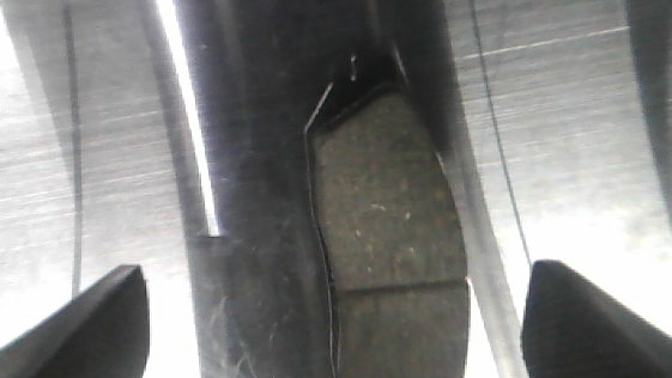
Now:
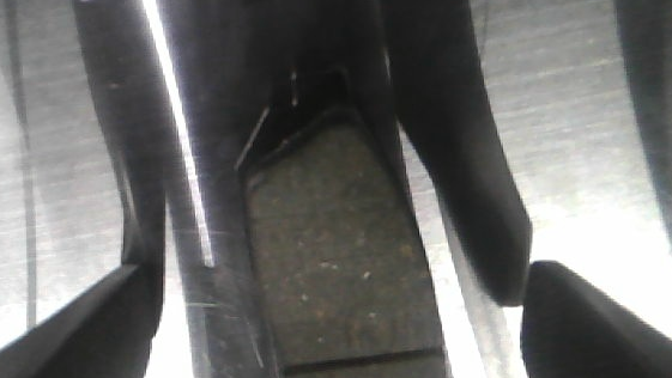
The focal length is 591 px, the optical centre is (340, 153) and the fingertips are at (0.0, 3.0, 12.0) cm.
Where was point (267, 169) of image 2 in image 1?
[332, 128]
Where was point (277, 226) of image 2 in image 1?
[339, 173]
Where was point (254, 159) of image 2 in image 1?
[320, 122]
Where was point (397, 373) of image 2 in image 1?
[430, 301]
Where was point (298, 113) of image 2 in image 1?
[356, 86]
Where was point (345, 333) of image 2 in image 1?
[389, 264]
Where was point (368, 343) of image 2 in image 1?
[407, 274]
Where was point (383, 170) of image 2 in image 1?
[423, 130]
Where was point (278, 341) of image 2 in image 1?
[335, 270]
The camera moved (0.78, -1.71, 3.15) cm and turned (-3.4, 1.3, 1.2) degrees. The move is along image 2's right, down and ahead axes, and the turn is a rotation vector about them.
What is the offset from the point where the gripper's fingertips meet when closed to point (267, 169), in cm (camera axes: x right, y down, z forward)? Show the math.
Same point in image 1: (332, 128)
Lens distortion: small
Without the rotation = (332, 128) rotated by (3.4, -1.3, -1.2) degrees = (318, 93)
Shift in y = 93 - 169 = -76 px
Pixels from centre = 93 - 153 = -60 px
Depth = (focal length * move down - pixels from centre * move ahead) / shift = (591 * (-1.71) - (-60) * 3.15) / (-76) = (-1010.61 - (-189)) / (-76) = -821.61 / (-76) = 10.8 cm
Right of the camera = (x - centre x) * depth / focal length = (267 - 340) * 10.8 / 591 = -1.3 cm
Down from the camera = (y - centre y) * depth / focal length = (169 - 153) * 10.8 / 591 = 0.3 cm
From the fingertips = (right, down, depth) - fingertips = (-1.3, 0.3, 10.8) - (0.0, 3.0, 12.0) = (-1.3, -2.7, -1.2) cm
If I closed now, would that point be between the fingertips? no
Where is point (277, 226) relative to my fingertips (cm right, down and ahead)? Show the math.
Same point in image 1: (339, 173)
Lens distortion: small
Without the rotation = (339, 173) rotated by (3.4, -1.3, -1.2) degrees = (326, 138)
Shift in y = 138 - 226 = -88 px
Pixels from centre = 138 - 153 = -15 px
Depth = (focal length * move down - pixels from centre * move ahead) / shift = (591 * (-1.71) - (-15) * 3.15) / (-88) = (-1010.61 - (-47.25)) / (-88) = -963.36 / (-88) = 10.9 cm
Right of the camera = (x - centre x) * depth / focal length = (277 - 340) * 10.9 / 591 = -1.2 cm
Down from the camera = (y - centre y) * depth / focal length = (226 - 153) * 10.9 / 591 = 1.3 cm
From the fingertips = (right, down, depth) - fingertips = (-1.2, 1.3, 10.9) - (0.0, 3.0, 12.0) = (-1.2, -1.7, -1.1) cm
If I closed now, would that point be between the fingertips? no
